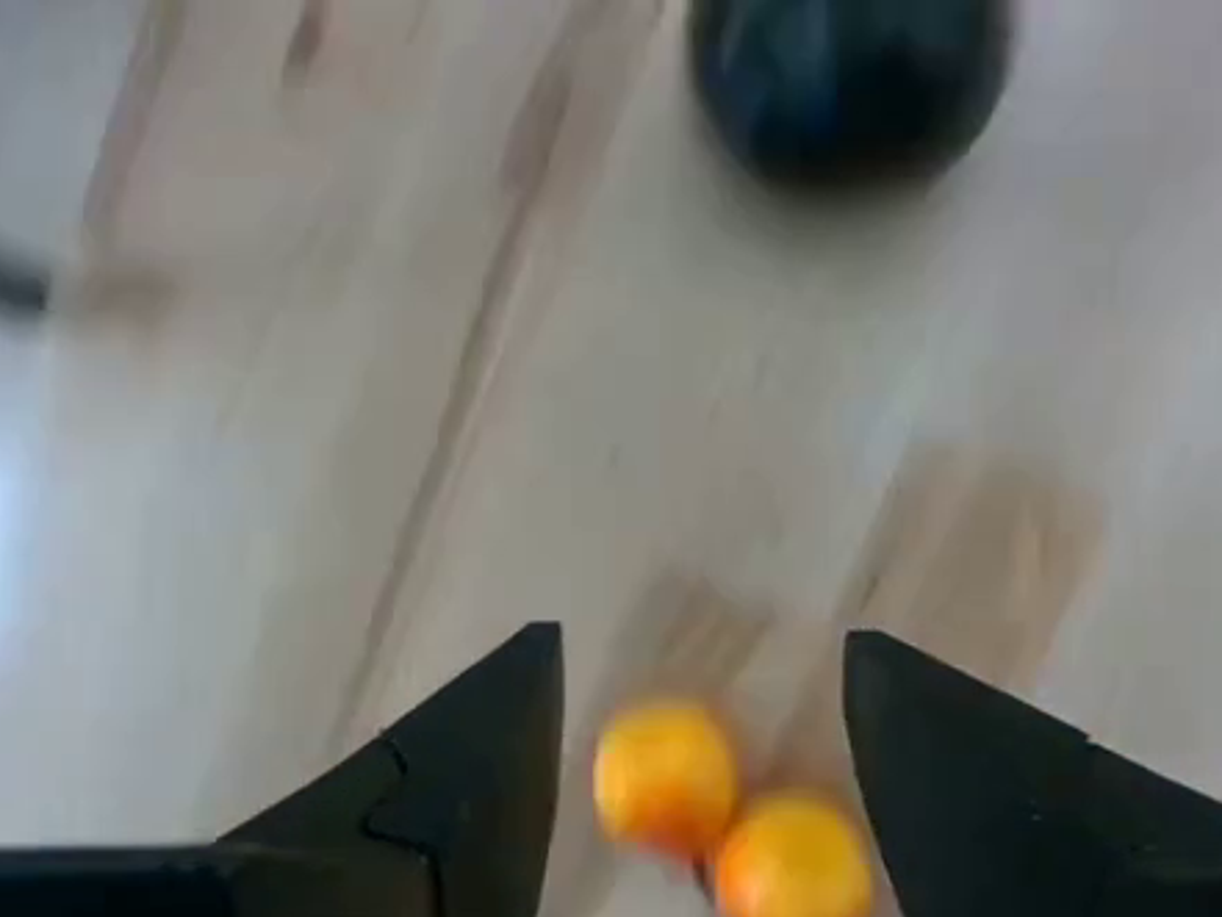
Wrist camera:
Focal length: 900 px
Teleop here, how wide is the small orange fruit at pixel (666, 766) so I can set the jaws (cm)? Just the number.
3.0

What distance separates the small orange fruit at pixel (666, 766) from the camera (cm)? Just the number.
17.9

